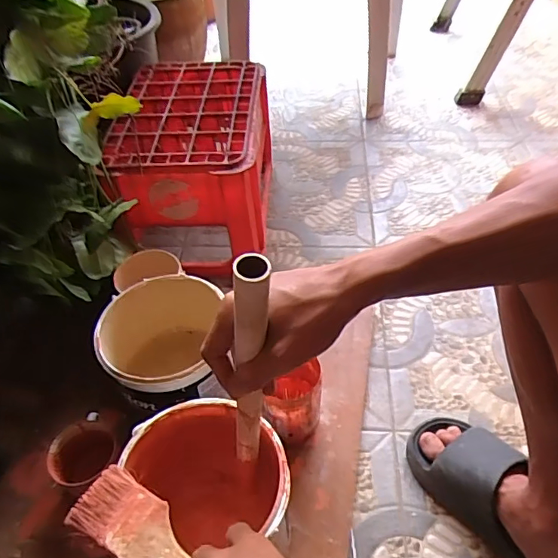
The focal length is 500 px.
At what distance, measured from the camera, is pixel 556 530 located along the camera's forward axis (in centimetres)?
55.0

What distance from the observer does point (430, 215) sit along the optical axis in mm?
1078

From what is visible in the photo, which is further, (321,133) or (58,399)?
(321,133)

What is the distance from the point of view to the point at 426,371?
0.822 m

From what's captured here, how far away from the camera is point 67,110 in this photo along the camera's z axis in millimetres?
685

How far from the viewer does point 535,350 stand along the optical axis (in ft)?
1.550

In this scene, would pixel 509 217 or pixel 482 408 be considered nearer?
pixel 509 217

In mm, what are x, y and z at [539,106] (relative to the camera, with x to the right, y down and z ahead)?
(705, -466, 1348)

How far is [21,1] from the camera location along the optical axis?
645mm

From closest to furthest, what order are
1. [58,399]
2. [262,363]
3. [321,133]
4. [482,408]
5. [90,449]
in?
[262,363] → [90,449] → [482,408] → [58,399] → [321,133]

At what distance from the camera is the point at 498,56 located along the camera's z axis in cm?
128.5

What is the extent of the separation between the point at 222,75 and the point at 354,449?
29.68 inches

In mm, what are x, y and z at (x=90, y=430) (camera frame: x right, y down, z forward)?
(-256, 206, 675)

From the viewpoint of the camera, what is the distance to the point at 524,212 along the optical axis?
1.149ft

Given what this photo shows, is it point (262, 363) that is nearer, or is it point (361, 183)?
point (262, 363)

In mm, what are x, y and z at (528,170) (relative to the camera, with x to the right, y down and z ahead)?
(221, -97, 441)

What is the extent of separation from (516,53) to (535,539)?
147.0 cm

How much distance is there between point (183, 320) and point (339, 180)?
0.563 meters

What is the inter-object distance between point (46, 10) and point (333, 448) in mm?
721

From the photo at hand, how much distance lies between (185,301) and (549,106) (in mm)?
1167

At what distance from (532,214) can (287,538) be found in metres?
0.505

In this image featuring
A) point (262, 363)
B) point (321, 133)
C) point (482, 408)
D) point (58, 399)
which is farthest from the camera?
point (321, 133)

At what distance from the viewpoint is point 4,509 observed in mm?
671
